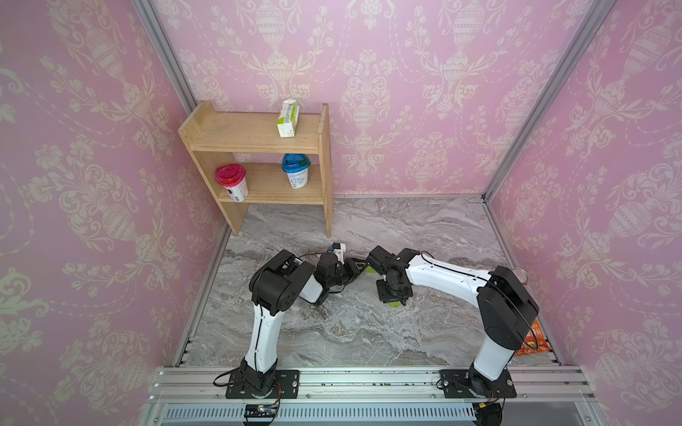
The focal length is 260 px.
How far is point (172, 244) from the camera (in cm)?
83.8
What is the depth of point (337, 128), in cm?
99.5
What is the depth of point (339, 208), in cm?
118.7
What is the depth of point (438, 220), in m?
1.144
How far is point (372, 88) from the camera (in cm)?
88.1
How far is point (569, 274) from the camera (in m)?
0.815
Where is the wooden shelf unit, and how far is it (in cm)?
(242, 158), 110.6 cm
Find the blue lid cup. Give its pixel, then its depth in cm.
(296, 165), 88.9 cm
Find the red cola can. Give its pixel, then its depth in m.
(522, 276), 0.845 m
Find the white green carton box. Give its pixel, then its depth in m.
(286, 121), 0.765 m
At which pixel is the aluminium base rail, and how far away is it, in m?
(364, 396), 0.743 m
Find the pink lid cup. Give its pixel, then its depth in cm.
(232, 176), 84.2 cm
